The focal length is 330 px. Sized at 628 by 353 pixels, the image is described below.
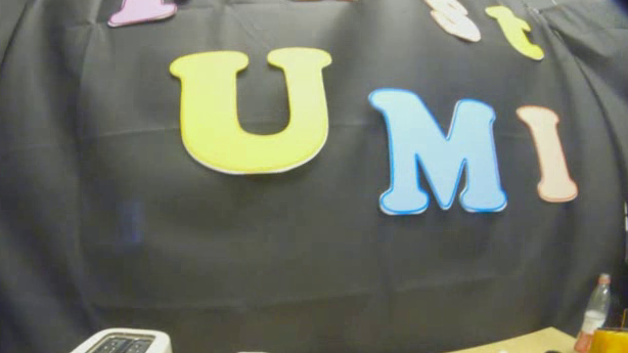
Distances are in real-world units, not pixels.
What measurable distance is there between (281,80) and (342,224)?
0.38 meters

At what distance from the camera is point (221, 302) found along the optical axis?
605 millimetres

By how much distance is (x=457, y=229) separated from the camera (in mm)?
737

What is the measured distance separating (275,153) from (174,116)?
0.23 meters

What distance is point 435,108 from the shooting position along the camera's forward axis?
77.8 centimetres

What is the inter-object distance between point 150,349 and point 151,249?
0.29m

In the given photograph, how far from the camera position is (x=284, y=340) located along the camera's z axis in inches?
24.41

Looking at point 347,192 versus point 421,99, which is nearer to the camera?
point 347,192

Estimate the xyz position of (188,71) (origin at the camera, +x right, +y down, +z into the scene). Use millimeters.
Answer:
(-260, -282, 667)

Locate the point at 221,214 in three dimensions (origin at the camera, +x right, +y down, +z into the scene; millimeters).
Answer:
(-185, 85, 631)

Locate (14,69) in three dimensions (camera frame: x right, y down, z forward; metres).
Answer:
(-0.737, -0.397, 0.556)

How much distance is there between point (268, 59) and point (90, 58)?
17.19 inches

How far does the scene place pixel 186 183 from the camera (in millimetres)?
624

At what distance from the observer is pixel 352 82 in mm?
740

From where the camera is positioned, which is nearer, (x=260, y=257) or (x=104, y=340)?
(x=104, y=340)

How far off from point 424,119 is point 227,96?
18.13 inches

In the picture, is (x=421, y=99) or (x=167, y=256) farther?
(x=421, y=99)

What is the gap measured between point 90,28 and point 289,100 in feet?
1.94

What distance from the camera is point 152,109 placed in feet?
2.08

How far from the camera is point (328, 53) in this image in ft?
2.43

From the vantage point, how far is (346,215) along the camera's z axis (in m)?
0.69
